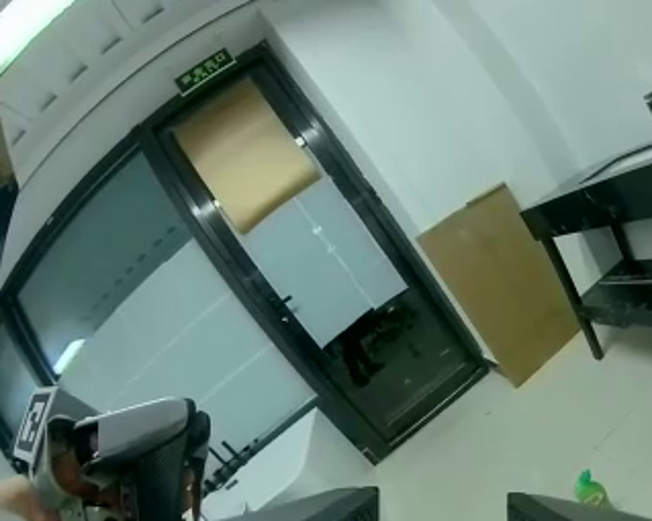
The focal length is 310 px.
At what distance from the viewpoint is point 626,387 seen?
765mm

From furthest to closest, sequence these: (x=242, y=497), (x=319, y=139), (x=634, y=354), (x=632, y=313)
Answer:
(x=319, y=139) > (x=242, y=497) > (x=634, y=354) > (x=632, y=313)

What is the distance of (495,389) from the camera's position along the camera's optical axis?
1.47 metres

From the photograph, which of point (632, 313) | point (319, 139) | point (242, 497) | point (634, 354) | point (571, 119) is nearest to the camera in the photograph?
point (632, 313)

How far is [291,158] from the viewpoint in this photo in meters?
1.93

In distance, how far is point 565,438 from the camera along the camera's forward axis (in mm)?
809

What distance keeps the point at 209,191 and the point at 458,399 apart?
1.97 m

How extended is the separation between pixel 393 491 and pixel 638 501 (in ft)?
4.00

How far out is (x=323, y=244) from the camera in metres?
1.88

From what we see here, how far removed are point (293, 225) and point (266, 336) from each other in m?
0.65

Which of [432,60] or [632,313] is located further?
[432,60]

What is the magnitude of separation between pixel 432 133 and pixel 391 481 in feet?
6.25

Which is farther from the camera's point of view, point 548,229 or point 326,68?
point 326,68

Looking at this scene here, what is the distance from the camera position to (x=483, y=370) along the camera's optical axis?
170.1 centimetres

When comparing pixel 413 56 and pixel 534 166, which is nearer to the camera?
pixel 534 166

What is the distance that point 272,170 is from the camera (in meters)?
1.93

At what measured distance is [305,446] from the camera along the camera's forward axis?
125.1 cm

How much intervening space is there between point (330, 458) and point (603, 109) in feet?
6.51

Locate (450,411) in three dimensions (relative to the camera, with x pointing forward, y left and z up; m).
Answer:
(1.612, -0.715, -0.913)

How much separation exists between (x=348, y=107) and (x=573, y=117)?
3.537ft

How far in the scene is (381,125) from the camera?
5.206 feet

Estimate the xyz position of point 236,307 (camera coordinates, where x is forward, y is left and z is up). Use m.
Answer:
(1.879, 0.526, -0.256)

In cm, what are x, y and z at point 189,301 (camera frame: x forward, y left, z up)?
(190.7, 81.5, -21.0)
